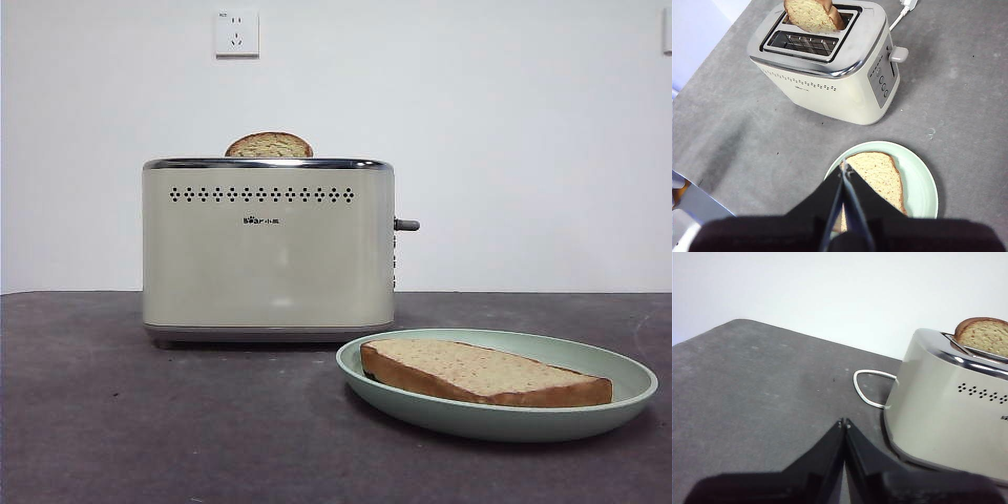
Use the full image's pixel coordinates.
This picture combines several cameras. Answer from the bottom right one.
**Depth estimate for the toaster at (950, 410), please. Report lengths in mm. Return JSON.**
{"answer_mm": 307}

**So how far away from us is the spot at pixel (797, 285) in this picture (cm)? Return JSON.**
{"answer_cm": 73}

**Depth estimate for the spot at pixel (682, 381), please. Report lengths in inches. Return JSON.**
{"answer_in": 16}

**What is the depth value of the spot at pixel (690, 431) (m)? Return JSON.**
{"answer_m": 0.31}

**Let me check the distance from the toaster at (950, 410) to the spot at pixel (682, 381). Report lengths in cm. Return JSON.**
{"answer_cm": 42}

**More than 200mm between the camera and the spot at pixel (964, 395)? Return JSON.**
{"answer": true}

